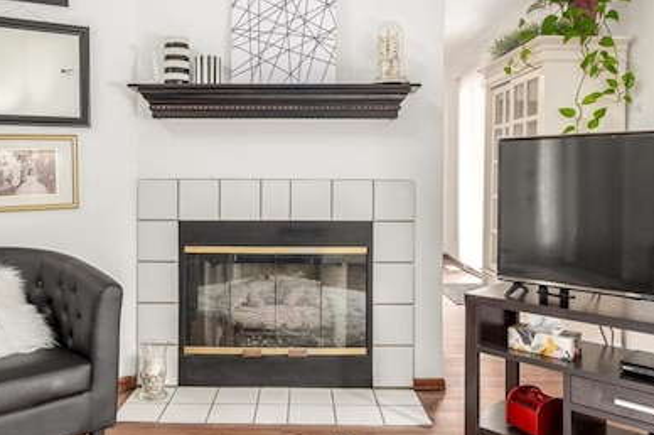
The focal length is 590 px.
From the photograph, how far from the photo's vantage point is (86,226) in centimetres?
277

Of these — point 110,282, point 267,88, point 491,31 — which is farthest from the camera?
point 491,31

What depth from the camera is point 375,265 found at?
296 cm

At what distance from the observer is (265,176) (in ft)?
9.50

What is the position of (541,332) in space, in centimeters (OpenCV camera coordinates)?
(78, 42, 226)

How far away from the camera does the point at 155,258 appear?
2903 mm

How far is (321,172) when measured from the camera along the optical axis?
291 cm

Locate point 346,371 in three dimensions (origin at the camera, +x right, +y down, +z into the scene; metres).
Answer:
(0.09, 0.75, 2.96)

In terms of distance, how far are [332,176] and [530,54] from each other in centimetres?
146

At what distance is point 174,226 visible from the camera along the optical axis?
289 centimetres

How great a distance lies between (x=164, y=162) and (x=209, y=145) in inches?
9.5

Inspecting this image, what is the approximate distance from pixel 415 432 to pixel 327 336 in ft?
2.10

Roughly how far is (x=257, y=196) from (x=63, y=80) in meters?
1.06

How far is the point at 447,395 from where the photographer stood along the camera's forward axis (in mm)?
2960

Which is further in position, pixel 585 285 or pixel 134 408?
pixel 134 408

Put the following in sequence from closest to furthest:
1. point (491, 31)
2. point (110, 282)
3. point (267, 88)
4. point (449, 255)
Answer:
point (110, 282), point (267, 88), point (491, 31), point (449, 255)

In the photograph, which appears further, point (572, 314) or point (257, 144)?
point (257, 144)

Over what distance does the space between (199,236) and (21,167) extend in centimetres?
88

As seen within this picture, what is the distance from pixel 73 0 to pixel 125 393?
1894 mm

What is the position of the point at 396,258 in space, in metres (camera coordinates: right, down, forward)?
(0.34, 0.20, 2.96)

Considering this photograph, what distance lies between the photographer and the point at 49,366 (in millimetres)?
1993

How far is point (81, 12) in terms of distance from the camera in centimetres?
266
